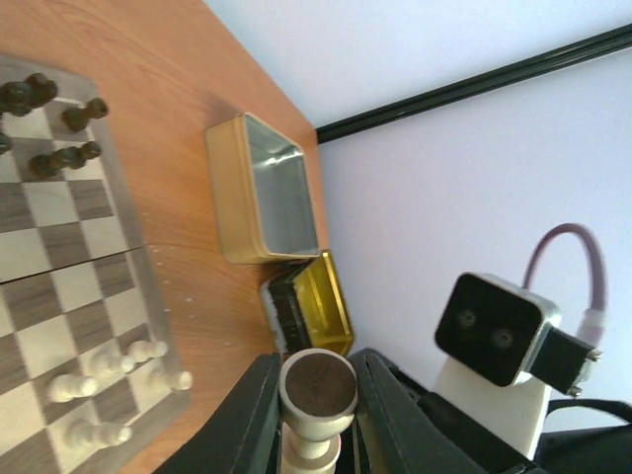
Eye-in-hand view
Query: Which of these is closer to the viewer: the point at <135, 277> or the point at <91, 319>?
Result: The point at <91, 319> is nearer the lens.
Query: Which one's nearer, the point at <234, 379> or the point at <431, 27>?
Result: Should be the point at <234, 379>.
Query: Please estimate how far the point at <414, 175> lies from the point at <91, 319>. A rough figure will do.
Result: Roughly 72 cm in a straight line.
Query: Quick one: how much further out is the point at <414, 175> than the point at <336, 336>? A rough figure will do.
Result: The point at <414, 175> is farther by 17 cm.
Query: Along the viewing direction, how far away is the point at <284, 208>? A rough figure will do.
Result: Depth: 63 cm.
